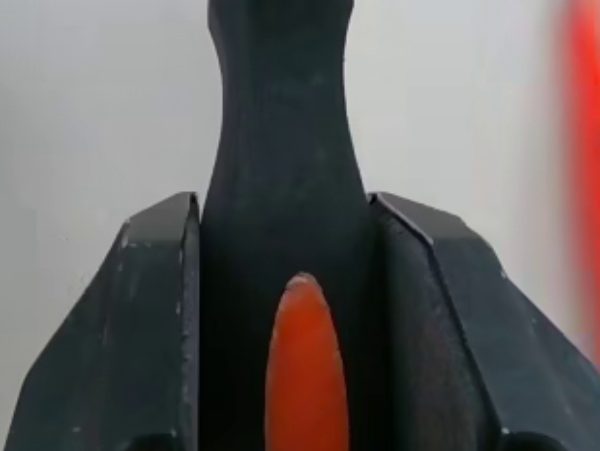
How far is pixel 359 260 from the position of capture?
84 mm

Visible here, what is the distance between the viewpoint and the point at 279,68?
0.283 ft

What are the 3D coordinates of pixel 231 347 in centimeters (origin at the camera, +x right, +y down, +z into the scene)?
(-0.7, 1.3, 7.9)

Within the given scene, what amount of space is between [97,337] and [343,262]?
28mm

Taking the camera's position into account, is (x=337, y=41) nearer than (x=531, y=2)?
Yes

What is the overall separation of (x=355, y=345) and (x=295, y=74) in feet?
0.100

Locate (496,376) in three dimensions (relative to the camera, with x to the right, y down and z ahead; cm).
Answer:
(1.5, 1.2, 6.3)

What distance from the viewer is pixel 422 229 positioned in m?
0.081

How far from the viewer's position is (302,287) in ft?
0.262

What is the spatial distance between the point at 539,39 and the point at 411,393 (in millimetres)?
81

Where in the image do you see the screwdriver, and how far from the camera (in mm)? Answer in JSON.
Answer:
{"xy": [273, 277], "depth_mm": 81}

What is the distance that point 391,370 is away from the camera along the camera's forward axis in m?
0.083

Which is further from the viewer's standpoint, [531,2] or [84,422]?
[531,2]

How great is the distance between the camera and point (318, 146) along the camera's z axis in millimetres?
85

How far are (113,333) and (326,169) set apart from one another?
0.103ft

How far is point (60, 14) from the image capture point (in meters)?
0.123

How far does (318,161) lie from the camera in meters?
0.084
